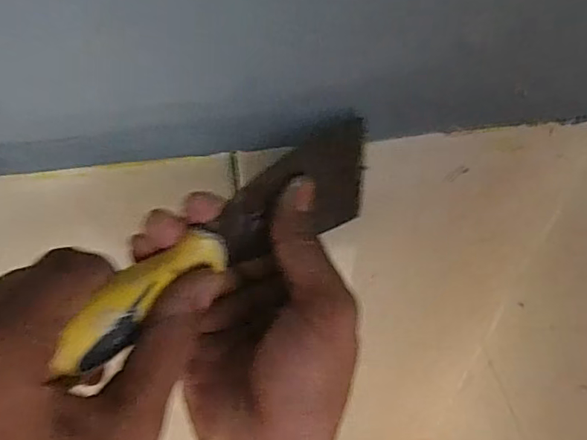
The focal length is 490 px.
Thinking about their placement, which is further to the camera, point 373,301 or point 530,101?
point 373,301

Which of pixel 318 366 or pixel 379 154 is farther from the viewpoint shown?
pixel 379 154

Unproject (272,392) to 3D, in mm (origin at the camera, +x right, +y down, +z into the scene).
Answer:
(-9, 72, 206)

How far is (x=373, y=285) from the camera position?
332mm

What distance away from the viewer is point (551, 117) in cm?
25.1

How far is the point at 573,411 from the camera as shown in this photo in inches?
12.34

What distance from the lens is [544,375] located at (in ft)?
1.123

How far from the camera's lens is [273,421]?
204 mm

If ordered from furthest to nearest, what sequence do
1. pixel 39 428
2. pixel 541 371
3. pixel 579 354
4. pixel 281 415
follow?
pixel 541 371 → pixel 579 354 → pixel 281 415 → pixel 39 428

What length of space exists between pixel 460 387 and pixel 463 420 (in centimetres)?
3.2

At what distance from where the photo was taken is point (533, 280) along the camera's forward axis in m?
0.341

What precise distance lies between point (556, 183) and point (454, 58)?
0.343 ft

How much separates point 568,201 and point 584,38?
0.100m

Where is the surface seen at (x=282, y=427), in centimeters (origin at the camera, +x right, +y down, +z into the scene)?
(-0.5, 8.6, 20.5)

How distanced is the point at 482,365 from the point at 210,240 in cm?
32.9

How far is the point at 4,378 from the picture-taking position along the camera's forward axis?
0.135 metres

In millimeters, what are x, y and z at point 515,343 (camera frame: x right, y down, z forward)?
(168, 94, 377)

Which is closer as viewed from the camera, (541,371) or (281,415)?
(281,415)

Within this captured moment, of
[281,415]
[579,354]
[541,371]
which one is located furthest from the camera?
[541,371]

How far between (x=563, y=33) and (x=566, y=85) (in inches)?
1.00

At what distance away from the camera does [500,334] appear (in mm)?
398

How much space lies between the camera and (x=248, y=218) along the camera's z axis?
0.738 ft

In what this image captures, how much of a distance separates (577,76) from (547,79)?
14 millimetres
